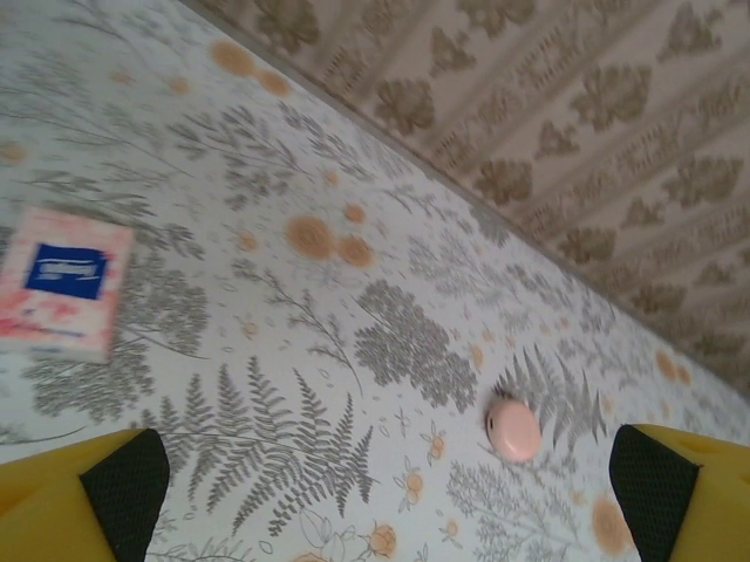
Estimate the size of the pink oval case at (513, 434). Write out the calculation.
Physical span ≈ 5.0 cm
Endpoints: (513, 398), (513, 461)
Span in pixels = 461 - 398 = 63 px
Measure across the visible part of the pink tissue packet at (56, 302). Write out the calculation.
Physical span ≈ 7.5 cm
Endpoints: (45, 354), (75, 216)
Span in pixels = √((75 - 45)² + (354 - 216)²) = 141 px
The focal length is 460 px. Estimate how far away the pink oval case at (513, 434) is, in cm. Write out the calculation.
Distance = focal length × physical span / span in pixels = 460 × 5.0 / 63 = 36.5 cm
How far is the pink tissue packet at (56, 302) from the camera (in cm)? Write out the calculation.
Distance = focal length × physical span / span in pixels = 460 × 7.5 / 141 = 24.5 cm
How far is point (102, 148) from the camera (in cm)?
30.1
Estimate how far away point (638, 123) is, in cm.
43.4
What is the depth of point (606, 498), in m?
0.420
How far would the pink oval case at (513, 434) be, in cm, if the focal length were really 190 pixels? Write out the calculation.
Distance = focal length × physical span / span in pixels = 190 × 5.0 / 63 = 15.1 cm
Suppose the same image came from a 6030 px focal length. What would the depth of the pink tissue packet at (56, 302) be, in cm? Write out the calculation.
Distance = focal length × physical span / span in pixels = 6030 × 7.5 / 141 = 320.7 cm
